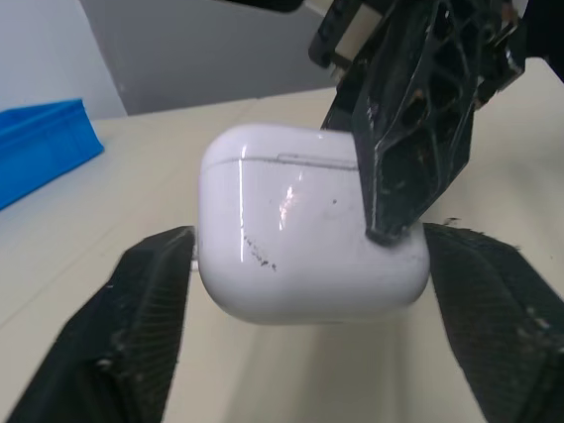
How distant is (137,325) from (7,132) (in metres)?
0.498

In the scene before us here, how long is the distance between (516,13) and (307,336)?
0.511ft

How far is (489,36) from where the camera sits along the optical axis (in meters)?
0.102

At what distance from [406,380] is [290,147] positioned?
0.121 metres

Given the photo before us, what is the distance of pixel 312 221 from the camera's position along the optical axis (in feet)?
0.274

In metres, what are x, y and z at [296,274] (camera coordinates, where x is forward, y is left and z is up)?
(0.080, -0.003, -0.013)

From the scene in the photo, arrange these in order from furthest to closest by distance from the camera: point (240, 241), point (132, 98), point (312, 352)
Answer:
point (132, 98)
point (312, 352)
point (240, 241)

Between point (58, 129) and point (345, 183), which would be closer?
point (345, 183)

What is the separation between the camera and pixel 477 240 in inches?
3.13

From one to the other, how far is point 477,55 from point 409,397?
0.421 feet

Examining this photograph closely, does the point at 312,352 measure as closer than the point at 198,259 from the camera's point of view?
No

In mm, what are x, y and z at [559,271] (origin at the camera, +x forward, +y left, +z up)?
(193, -139, -30)

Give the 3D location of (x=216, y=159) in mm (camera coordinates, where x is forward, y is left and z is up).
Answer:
(92, 15, 12)

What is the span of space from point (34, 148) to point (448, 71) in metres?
0.524

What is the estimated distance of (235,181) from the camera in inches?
3.43

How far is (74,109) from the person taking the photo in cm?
51.7

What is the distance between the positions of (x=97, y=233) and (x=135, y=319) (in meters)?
0.318

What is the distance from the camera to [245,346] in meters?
0.197

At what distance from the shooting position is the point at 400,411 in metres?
0.152

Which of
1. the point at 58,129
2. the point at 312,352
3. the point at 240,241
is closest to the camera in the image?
the point at 240,241

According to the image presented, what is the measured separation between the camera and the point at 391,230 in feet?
0.275

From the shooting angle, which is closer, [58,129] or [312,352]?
[312,352]

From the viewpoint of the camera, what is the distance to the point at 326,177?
3.48 inches
